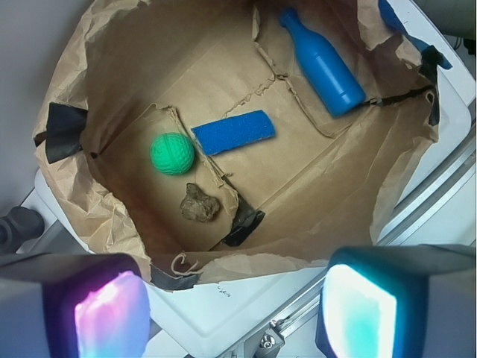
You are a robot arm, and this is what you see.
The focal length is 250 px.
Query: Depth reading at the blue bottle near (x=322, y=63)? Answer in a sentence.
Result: The distance between the lens and the blue bottle near (x=322, y=63) is 21.1 cm.
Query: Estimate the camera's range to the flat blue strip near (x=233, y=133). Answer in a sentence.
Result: In camera coordinates, the flat blue strip near (x=233, y=133) has a depth of 22.5 cm.
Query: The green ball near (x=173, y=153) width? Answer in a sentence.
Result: The width of the green ball near (x=173, y=153) is 3.9 cm.
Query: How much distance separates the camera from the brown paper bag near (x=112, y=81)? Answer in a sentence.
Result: The z-distance from the camera to the brown paper bag near (x=112, y=81) is 21.9 cm.
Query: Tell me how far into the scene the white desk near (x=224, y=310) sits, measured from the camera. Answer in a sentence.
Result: The range from the camera to the white desk near (x=224, y=310) is 26.5 cm.
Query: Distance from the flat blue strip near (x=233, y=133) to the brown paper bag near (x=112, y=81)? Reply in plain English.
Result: Straight-line distance, the brown paper bag near (x=112, y=81) to the flat blue strip near (x=233, y=133): 12.0 cm.
